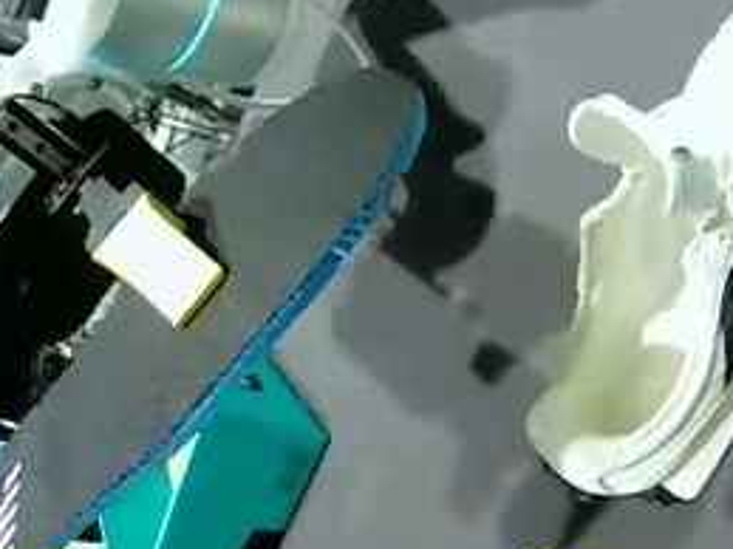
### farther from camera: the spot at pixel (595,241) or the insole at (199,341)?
It would be the spot at pixel (595,241).

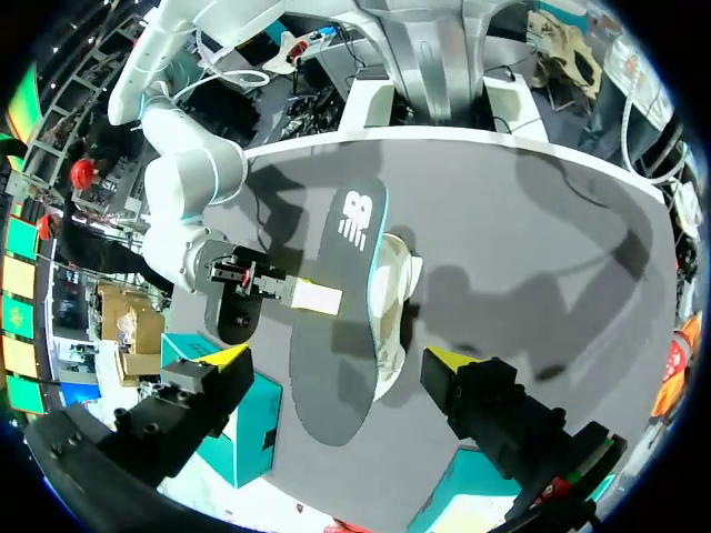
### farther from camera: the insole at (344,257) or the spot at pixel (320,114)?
It would be the spot at pixel (320,114).

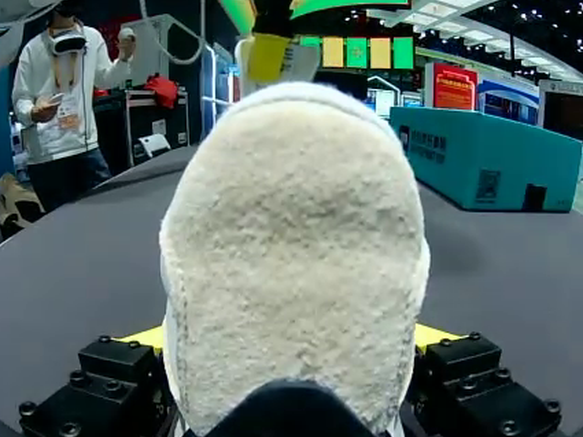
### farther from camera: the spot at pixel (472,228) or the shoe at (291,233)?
It would be the spot at pixel (472,228).

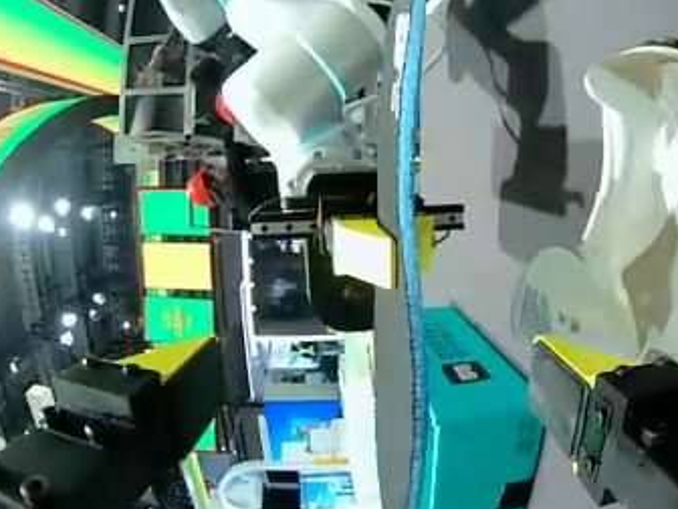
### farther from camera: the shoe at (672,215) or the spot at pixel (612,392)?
It would be the shoe at (672,215).

